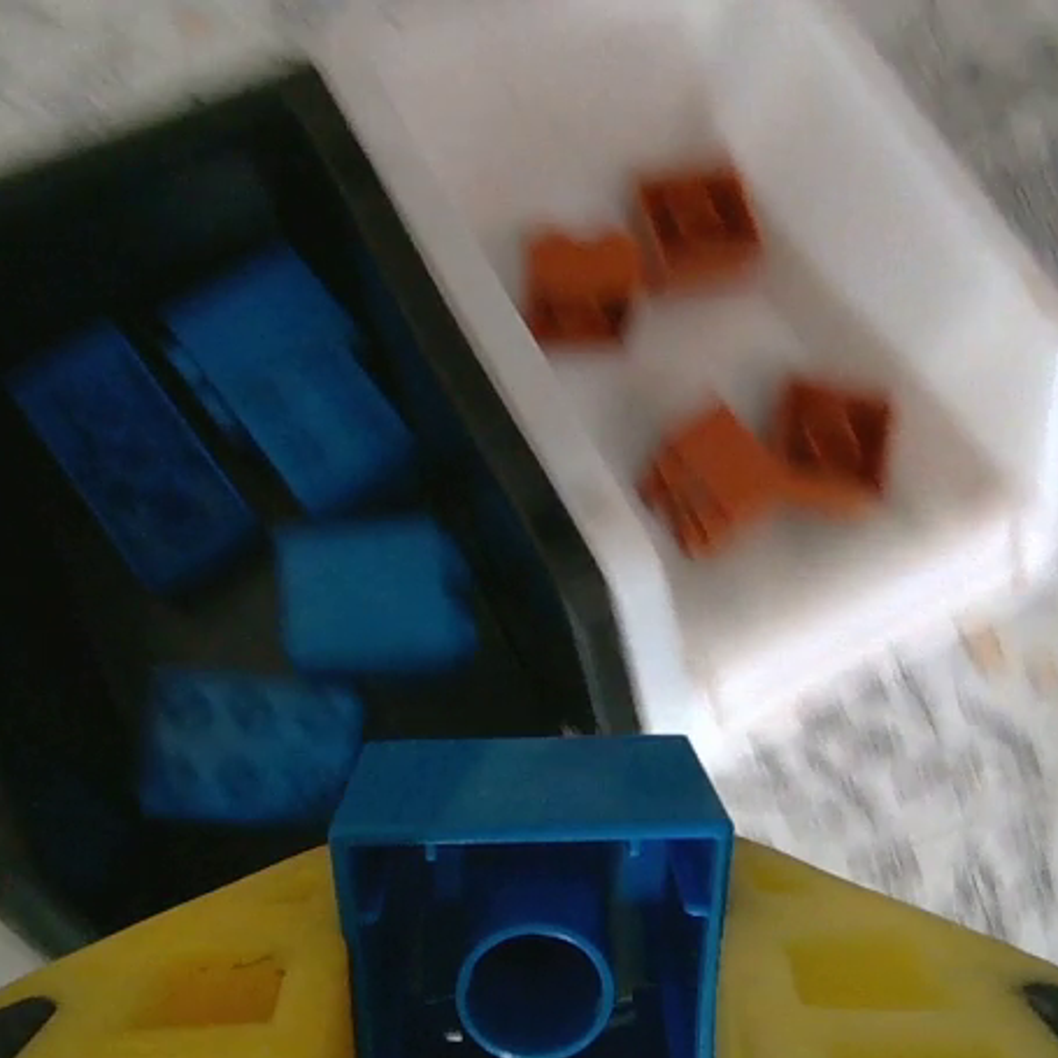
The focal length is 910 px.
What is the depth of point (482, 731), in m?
0.233
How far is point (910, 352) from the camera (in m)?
0.229
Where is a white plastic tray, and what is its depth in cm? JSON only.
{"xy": [508, 115], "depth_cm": 23.8}
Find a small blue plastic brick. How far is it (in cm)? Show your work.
Position in the image: (535, 884)
Opposite edges: (342, 926), (719, 926)
Size in pixels = 719 − 342 = 377 px
True size ≈ 3.0 cm
Depth = focal length × true size / size in pixels = 910 × 3.0 / 377 = 7.2 cm
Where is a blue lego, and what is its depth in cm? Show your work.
Position in the image: (143, 470)
Opposite edges: (55, 350), (213, 571)
Size in pixels = √((213 − 55)² + (571 − 350)²) = 272 px
True size ≈ 7.2 cm
Depth = focal length × true size / size in pixels = 910 × 7.2 / 272 = 24.1 cm
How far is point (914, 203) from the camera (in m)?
0.207
